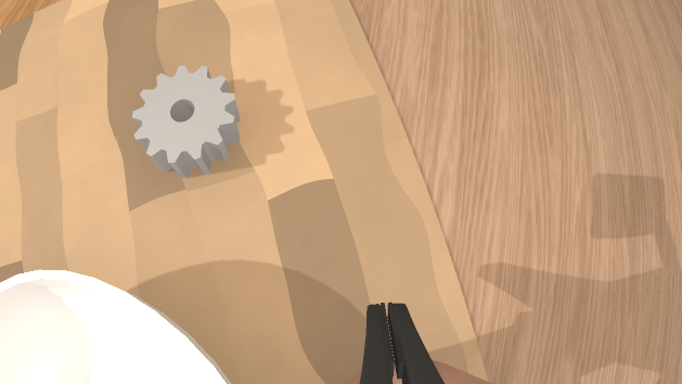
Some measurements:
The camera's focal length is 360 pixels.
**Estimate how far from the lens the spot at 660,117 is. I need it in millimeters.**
Approximately 224 millimeters.

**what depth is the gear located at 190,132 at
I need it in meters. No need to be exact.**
Approximately 0.13 meters.

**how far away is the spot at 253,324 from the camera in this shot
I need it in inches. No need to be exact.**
Its depth is about 5 inches.

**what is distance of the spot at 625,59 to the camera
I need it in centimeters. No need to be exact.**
It's 23 centimeters away.

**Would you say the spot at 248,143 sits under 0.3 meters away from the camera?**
yes

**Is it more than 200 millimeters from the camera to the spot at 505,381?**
no

